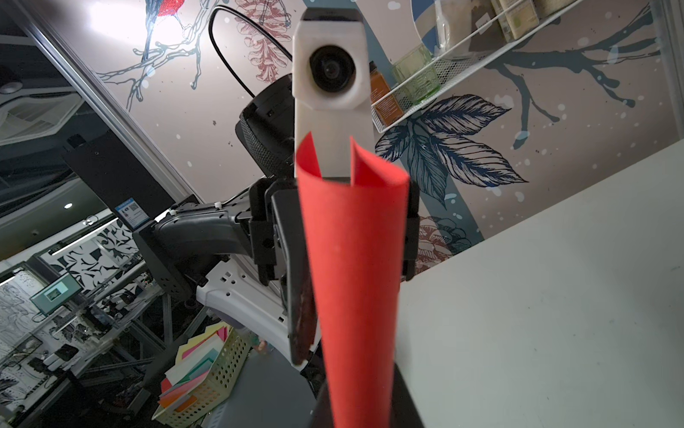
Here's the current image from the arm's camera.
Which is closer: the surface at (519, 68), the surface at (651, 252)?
the surface at (651, 252)
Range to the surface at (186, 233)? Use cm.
about 37.9 cm
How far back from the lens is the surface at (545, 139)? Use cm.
about 59.9 cm
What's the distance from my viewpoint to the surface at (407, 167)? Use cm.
about 67.3 cm
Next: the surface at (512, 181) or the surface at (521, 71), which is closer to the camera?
the surface at (521, 71)
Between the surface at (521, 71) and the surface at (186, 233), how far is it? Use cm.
about 65.6 cm
